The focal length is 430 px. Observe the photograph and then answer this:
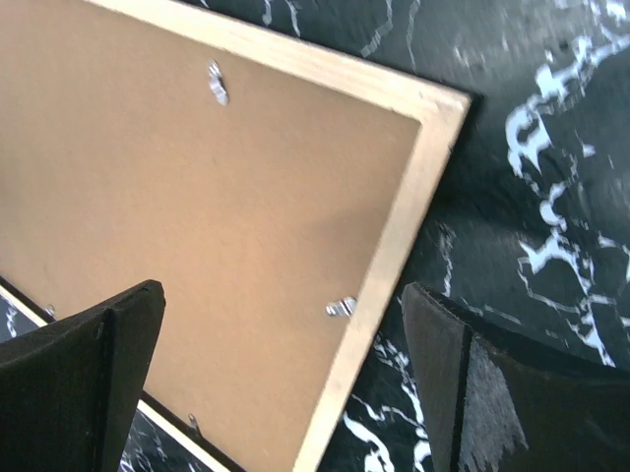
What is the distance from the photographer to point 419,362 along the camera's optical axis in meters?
0.129

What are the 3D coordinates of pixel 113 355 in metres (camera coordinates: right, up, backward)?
(-0.051, -0.030, -0.106)

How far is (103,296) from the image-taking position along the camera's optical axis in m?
0.364

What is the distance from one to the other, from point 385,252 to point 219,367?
17.4 cm

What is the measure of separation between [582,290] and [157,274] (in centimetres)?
26.8

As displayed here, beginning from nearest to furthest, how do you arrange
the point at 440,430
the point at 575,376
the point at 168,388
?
1. the point at 575,376
2. the point at 440,430
3. the point at 168,388

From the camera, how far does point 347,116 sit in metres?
0.204

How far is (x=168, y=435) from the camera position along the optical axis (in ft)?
1.344

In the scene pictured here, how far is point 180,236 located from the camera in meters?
0.290

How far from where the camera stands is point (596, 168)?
16.9cm

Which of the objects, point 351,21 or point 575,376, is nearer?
point 575,376

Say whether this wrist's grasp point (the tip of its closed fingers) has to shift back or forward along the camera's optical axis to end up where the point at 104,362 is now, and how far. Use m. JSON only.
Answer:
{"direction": "back", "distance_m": 0.047}

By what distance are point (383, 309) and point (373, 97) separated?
105 millimetres

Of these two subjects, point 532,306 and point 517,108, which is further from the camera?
point 532,306

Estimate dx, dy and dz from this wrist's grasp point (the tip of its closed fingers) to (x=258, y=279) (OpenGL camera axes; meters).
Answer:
(-0.024, -0.008, -0.119)

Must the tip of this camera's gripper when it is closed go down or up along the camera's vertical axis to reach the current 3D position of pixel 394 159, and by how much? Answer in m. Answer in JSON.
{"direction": "up", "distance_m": 0.054}

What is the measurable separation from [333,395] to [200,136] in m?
0.178

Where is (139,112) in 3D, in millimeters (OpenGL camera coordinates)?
(-114, 80, -272)

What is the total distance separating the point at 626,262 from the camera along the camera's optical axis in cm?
17.4

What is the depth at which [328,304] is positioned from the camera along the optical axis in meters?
0.246

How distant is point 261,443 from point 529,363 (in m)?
0.293

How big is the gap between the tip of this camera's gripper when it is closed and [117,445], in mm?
67

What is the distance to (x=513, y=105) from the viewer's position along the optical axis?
6.92 inches

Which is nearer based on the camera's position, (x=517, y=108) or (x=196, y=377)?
(x=517, y=108)

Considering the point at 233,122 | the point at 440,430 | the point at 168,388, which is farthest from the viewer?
the point at 168,388

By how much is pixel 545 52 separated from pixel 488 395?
0.141 m

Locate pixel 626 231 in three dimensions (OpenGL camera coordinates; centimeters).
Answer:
(12.3, 0.2, -17.1)
